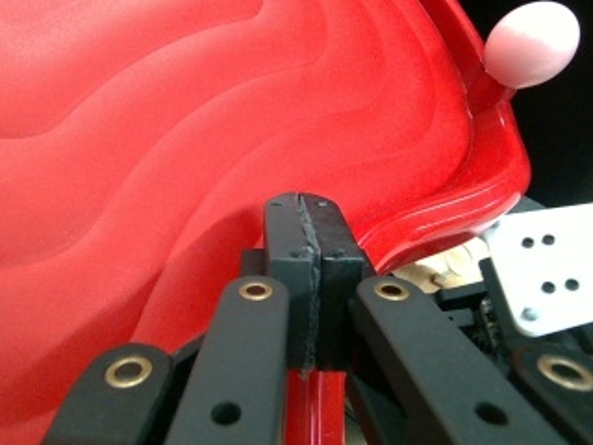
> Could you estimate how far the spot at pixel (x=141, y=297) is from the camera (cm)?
11 centimetres
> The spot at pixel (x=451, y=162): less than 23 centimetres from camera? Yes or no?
yes
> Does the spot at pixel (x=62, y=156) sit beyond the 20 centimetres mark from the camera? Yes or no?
no
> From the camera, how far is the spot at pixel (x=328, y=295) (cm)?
8 centimetres
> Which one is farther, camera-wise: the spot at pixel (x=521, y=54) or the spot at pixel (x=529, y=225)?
the spot at pixel (x=529, y=225)
